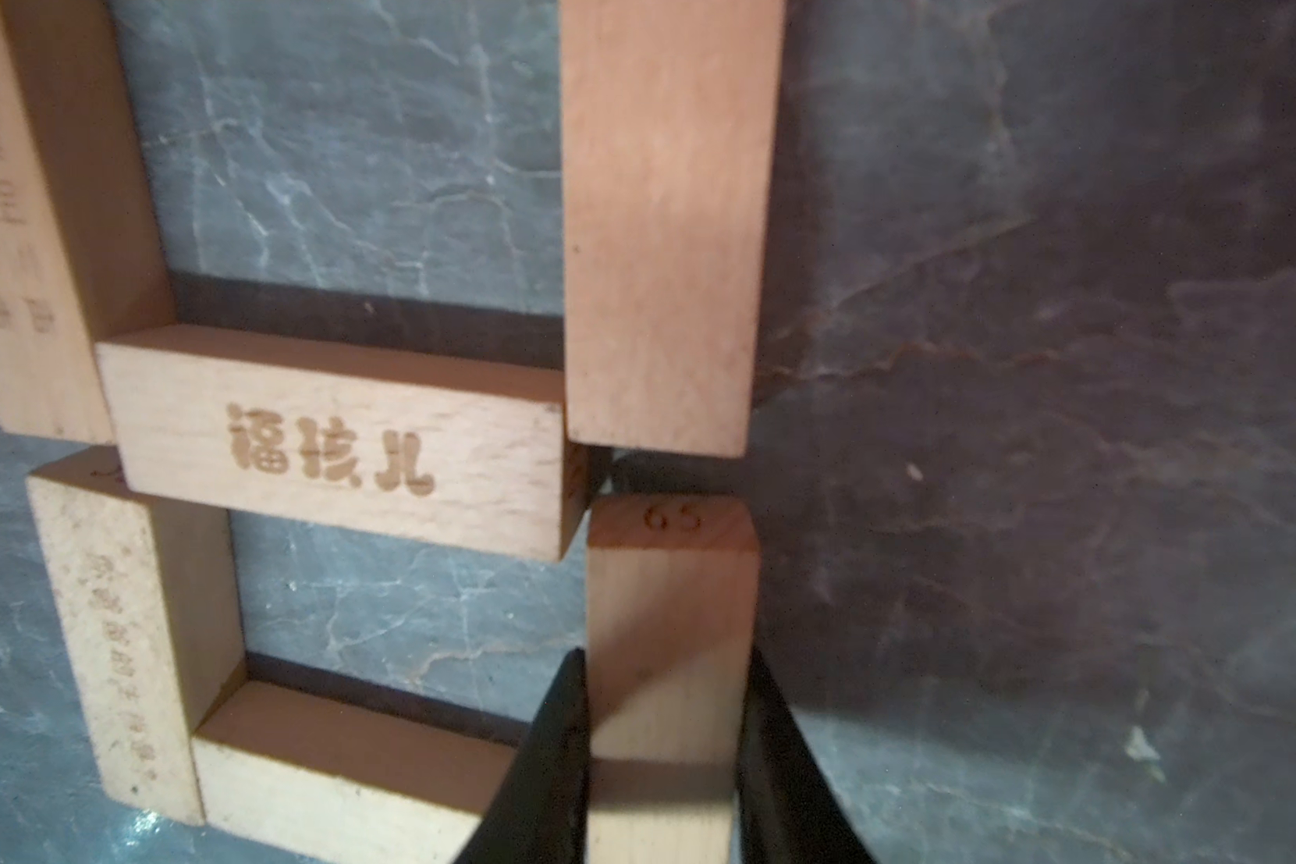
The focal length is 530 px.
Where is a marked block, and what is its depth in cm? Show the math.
Location: (672, 549)
Opposite edges: (587, 679), (745, 679)
Apparent span = 745 - 587 = 158 px
Physical span: about 2.3 cm
Distance from the camera = focal length * physical span / apparent span = 530 * 2.3 / 158 = 7.7 cm
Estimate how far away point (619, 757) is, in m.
0.082
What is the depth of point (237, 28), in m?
0.079
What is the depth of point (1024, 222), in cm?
7.0
